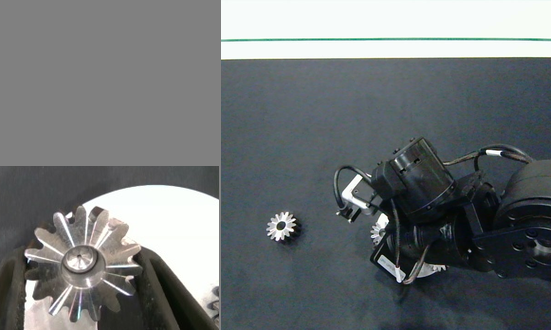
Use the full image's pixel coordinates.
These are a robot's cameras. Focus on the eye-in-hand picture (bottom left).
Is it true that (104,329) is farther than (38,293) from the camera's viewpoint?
Yes

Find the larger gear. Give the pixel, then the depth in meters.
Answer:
(96, 242), 0.110 meters

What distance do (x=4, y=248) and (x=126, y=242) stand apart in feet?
0.237

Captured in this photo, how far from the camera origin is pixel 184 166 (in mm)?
160

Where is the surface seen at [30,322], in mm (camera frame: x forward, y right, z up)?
(148, -40, -37)

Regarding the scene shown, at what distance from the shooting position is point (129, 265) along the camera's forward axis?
110mm

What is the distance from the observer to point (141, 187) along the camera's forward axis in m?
0.146

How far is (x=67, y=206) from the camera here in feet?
0.511

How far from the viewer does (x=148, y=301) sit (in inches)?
4.08

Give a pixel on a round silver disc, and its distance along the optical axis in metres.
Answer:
(189, 223), 0.153 metres

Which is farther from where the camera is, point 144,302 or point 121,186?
point 121,186

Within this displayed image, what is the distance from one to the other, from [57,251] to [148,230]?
0.058 metres

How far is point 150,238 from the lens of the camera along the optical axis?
152 millimetres

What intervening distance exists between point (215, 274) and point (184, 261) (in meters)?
0.016

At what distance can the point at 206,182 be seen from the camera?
16.3 cm

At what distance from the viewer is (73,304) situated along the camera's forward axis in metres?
0.108

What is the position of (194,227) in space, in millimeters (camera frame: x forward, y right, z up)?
(154, 38, 9)

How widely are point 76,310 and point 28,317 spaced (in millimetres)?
49
